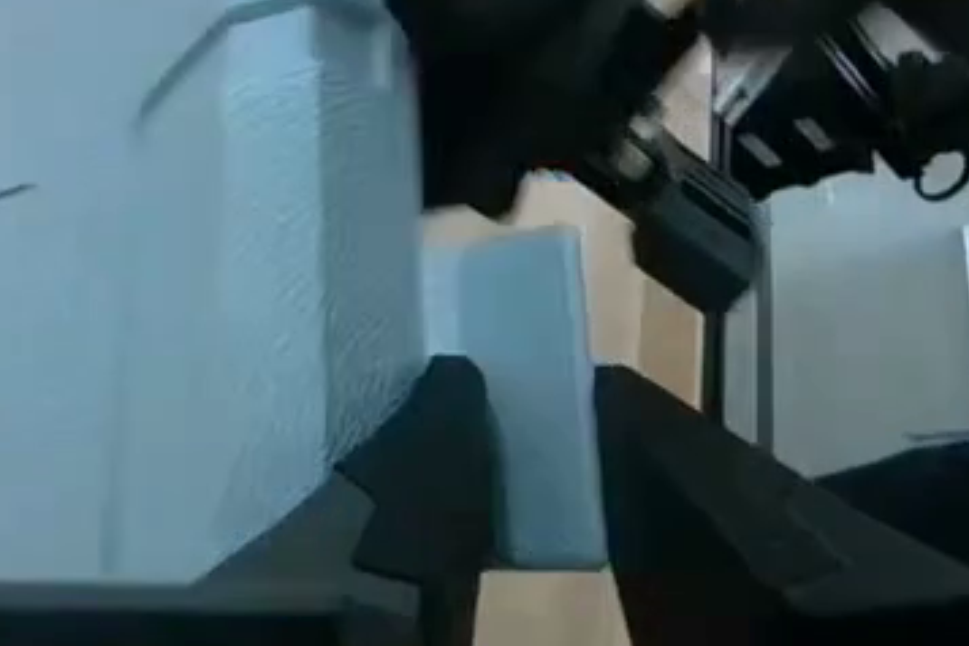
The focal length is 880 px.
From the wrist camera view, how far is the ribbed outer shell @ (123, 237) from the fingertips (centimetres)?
That's about 5.9 cm.
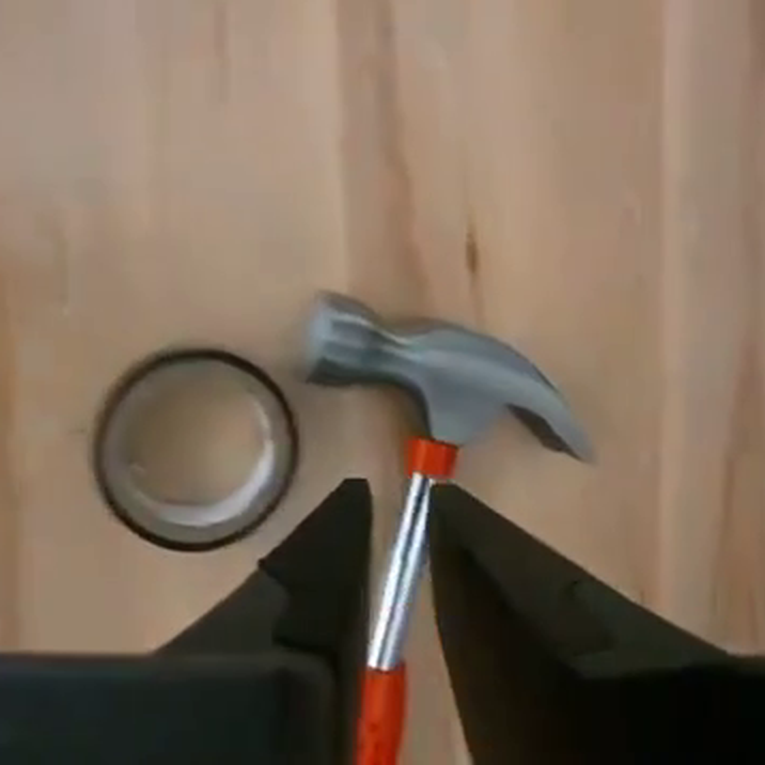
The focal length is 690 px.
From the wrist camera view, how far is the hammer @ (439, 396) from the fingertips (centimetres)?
That's about 4.5 cm.
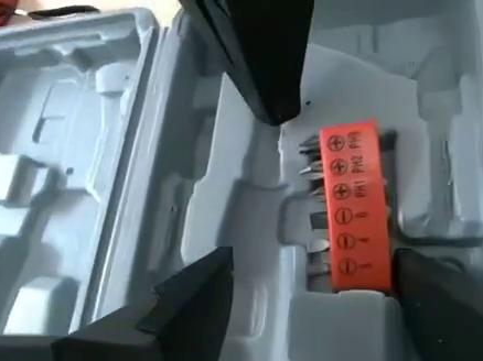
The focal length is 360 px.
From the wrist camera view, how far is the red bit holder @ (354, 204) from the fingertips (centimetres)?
That's about 2.2 cm.
